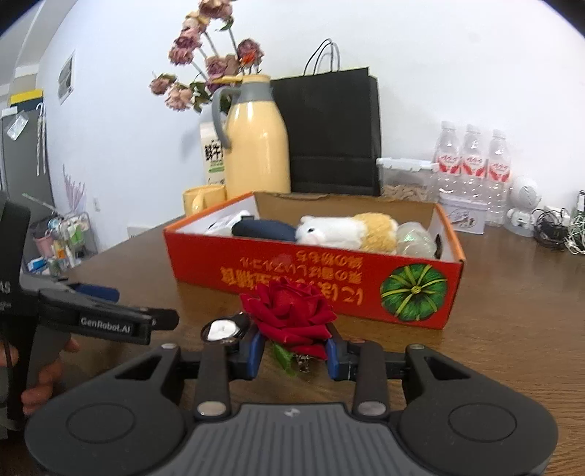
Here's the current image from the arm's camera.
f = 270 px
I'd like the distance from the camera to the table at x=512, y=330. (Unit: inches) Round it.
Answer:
About 8 in.
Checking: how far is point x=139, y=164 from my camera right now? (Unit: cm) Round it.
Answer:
About 103 cm.
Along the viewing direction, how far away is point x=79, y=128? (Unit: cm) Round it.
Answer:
About 118 cm.
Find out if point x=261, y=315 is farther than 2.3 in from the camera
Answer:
Yes.
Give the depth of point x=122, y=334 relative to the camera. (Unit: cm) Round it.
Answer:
About 16 cm.
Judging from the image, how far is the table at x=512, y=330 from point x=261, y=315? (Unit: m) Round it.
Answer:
About 0.26 m.
